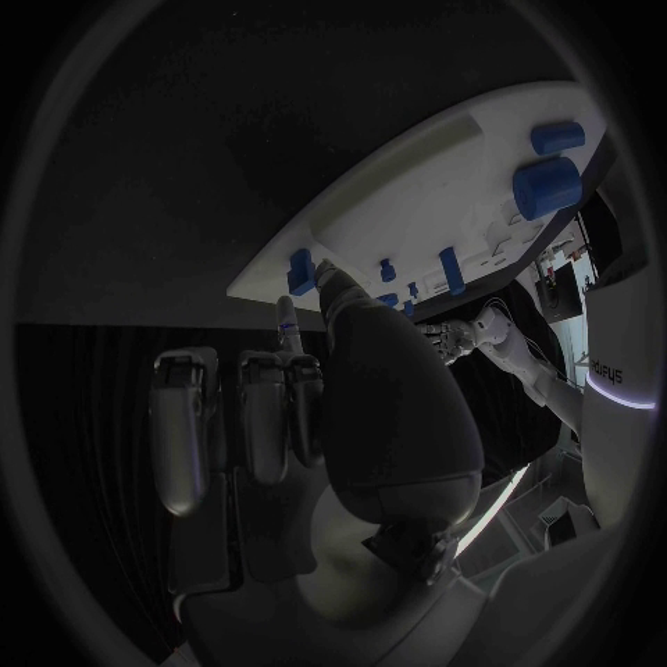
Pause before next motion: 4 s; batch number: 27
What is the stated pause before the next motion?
4 s
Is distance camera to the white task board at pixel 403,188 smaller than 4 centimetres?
No
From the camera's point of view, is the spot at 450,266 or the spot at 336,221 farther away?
The spot at 450,266
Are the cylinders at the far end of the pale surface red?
No, they are blue.
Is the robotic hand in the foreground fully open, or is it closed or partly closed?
The hand is partly closed, with its fingers curled.
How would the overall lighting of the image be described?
Dim and mostly dark
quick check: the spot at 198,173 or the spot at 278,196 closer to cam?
The spot at 198,173
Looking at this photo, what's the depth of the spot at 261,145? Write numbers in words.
Seven centimetres
